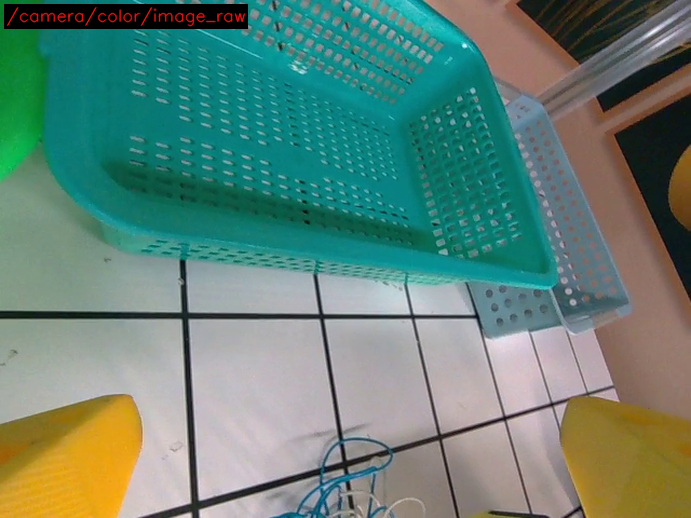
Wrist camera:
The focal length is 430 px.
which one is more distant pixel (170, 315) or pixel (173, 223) pixel (170, 315)
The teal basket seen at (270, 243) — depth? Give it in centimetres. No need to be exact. 17
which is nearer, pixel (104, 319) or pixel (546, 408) pixel (104, 319)
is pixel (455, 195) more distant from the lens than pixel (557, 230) No.
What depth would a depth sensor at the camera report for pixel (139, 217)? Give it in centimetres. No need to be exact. 14
